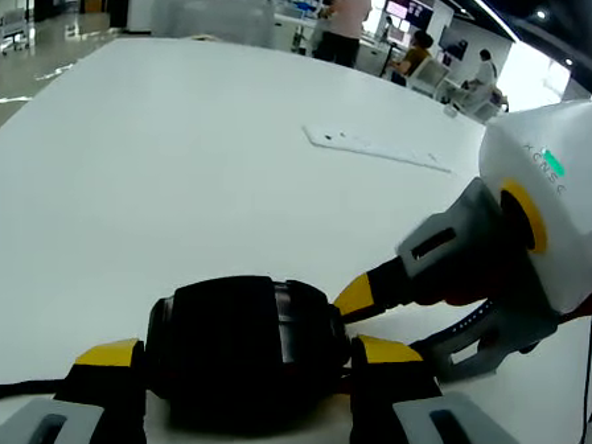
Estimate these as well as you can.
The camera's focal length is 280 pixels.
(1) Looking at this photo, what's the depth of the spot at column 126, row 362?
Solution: 71 millimeters.
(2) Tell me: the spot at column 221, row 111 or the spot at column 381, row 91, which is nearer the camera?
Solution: The spot at column 221, row 111.
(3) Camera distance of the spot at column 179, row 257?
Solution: 180 millimeters.
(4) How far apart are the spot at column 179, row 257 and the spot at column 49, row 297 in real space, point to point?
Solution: 98 millimeters.
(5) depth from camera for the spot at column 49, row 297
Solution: 121 millimeters.
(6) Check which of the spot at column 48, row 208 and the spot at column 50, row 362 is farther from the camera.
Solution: The spot at column 48, row 208.
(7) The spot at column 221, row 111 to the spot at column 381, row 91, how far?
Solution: 569 millimeters.
